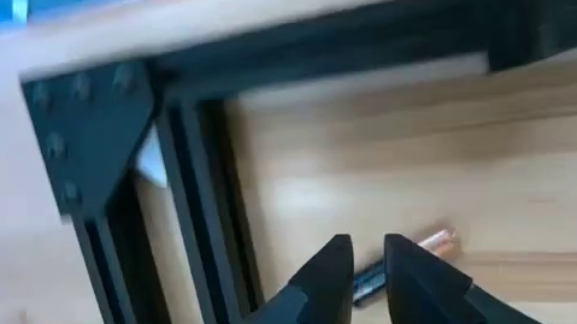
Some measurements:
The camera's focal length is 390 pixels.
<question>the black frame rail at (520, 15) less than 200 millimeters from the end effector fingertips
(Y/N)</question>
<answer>Y</answer>
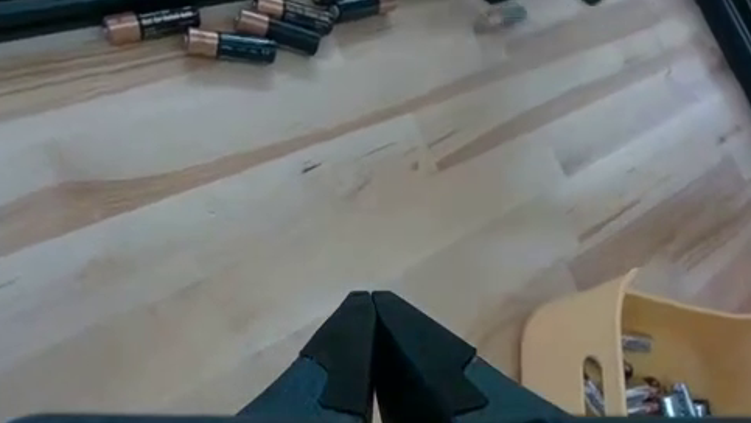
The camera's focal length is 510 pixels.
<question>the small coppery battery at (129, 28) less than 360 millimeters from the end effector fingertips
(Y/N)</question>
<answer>Y</answer>
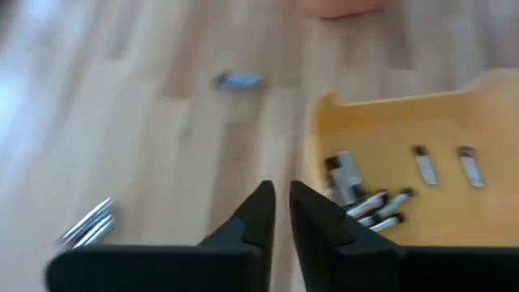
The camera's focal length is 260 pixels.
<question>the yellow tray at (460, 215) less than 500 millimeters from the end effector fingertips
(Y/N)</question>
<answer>Y</answer>
